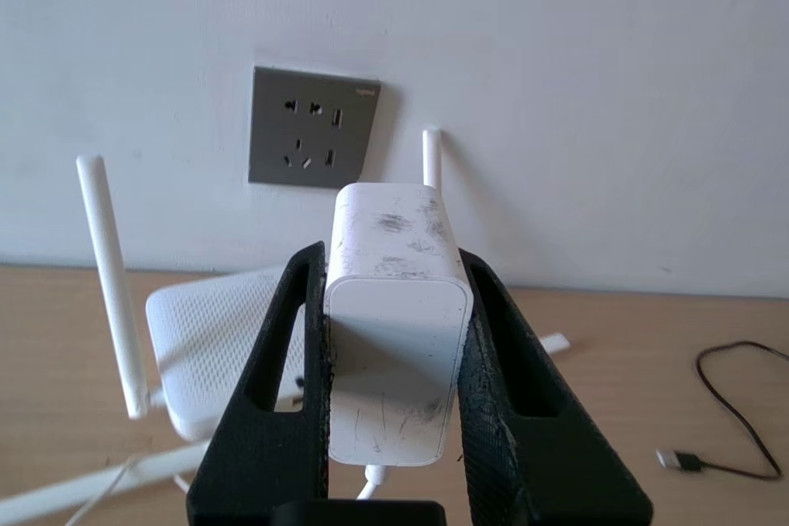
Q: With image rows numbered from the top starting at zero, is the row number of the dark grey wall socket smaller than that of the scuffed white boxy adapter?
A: yes
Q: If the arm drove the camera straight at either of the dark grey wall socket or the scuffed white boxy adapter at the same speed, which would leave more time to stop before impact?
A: the dark grey wall socket
